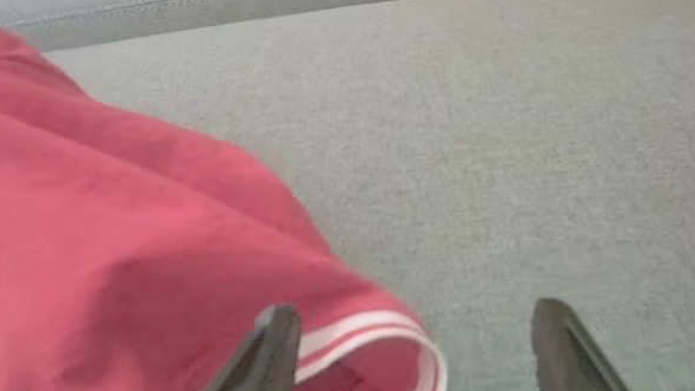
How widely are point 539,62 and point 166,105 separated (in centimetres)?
19.6

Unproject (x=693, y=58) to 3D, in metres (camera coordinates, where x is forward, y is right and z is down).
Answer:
(0.292, 0.176, -0.070)

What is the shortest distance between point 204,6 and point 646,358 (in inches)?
20.67

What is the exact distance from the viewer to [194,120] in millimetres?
306

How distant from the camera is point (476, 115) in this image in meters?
0.276

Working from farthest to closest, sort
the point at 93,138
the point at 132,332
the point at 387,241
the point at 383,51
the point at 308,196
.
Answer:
the point at 383,51, the point at 308,196, the point at 387,241, the point at 93,138, the point at 132,332

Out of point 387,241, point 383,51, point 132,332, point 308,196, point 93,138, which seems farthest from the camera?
point 383,51

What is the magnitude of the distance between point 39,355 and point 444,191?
157 mm

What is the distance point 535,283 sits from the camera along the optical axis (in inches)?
7.76

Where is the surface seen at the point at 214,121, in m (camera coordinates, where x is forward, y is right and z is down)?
(0.302, -0.064, -0.035)

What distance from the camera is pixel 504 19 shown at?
0.360 metres

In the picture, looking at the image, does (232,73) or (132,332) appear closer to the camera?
(132,332)

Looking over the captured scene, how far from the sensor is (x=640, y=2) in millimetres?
358

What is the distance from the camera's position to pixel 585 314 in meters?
0.185

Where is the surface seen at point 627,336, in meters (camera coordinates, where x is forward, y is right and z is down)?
(0.177, 0.090, 0.045)

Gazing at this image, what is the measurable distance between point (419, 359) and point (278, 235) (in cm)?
5.1

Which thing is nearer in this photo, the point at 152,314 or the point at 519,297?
the point at 152,314

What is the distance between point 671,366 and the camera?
167 millimetres

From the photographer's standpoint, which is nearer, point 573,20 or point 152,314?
point 152,314

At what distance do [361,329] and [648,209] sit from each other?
0.434ft

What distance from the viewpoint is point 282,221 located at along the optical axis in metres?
0.188

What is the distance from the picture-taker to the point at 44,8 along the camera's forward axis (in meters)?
0.604
